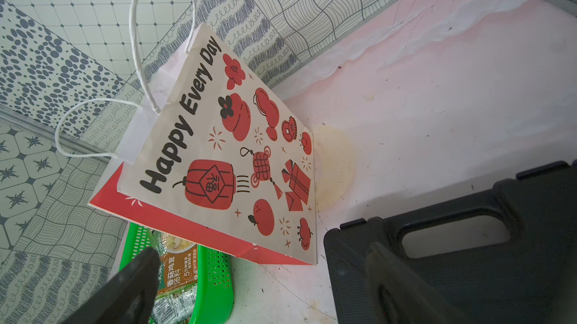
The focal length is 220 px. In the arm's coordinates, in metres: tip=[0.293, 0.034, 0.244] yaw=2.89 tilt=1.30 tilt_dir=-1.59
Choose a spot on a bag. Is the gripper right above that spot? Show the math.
Bag: at (215, 182)
Where the gripper would land: (405, 315)
Offset right in the image ≈ -0.092 m
Offset up in the image ≈ 0.087 m
Image right, in the arm's axes = (cos(yaw), sin(yaw)) = (cos(2.89), sin(2.89)) = (-0.969, 0.249)
Image up, in the arm's axes = (-sin(yaw), cos(yaw)) = (-0.249, -0.969)
Move = offset right * image right + offset up * image up = -0.092 * (-0.969, 0.249) + 0.087 * (-0.249, -0.969) = (0.067, -0.107) m
New position = tip + move = (0.293, 0.034) + (0.067, -0.107) = (0.360, -0.073) m
Length of the move = sqrt(0.067^2 + (-0.107)^2) = 0.126 m
Lined up (within 0.02 m)? 0.126 >= 0.02, so no
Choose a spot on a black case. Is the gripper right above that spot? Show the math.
Black case: at (499, 280)
Where the gripper would land: (405, 315)
Offset right in the image ≈ 0.081 m
Offset up in the image ≈ 0.009 m
Image right, in the arm's axes = (cos(yaw), sin(yaw)) = (cos(2.89), sin(2.89)) = (-0.969, 0.249)
Image up, in the arm's axes = (-sin(yaw), cos(yaw)) = (-0.249, -0.969)
Move = offset right * image right + offset up * image up = 0.081 * (-0.969, 0.249) + 0.009 * (-0.249, -0.969) = (-0.081, 0.011) m
New position = tip + move = (0.293, 0.034) + (-0.081, 0.011) = (0.212, 0.045) m
Length of the move = sqrt((-0.081)^2 + 0.011^2) = 0.082 m
Lined up (within 0.02 m)? 0.082 >= 0.02, so no
